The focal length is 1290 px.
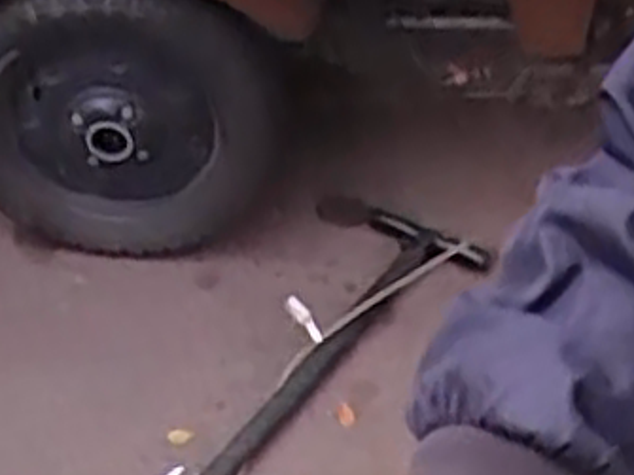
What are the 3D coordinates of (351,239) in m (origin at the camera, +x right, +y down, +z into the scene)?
(0.057, 0.003, 2.128)

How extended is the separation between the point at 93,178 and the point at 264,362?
360 mm

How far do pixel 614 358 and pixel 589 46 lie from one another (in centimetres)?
141.0

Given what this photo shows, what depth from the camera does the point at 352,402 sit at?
181.2 cm

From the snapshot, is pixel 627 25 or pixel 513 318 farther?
pixel 627 25

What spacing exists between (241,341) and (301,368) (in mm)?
167

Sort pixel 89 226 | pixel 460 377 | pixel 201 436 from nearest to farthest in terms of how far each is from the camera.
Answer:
pixel 460 377 < pixel 201 436 < pixel 89 226

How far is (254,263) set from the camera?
2014 millimetres

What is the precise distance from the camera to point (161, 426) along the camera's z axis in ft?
5.77

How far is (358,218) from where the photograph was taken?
2.19 metres

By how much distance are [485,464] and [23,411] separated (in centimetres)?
145.3

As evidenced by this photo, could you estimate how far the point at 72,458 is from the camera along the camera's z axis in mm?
1699

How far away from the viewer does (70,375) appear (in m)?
1.82

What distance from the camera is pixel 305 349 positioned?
5.808ft

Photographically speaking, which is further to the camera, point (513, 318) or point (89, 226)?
point (89, 226)

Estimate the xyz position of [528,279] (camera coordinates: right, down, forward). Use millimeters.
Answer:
(69, 14, 417)

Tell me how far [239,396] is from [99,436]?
7.72 inches

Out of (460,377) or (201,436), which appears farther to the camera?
(201,436)

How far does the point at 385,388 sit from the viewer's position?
6.049 feet

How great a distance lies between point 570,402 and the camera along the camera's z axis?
1.217ft

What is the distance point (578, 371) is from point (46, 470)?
54.93 inches

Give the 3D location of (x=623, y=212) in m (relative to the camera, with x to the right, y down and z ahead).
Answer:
(0.097, -0.008, 0.403)

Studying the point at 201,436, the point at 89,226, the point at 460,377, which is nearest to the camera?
the point at 460,377
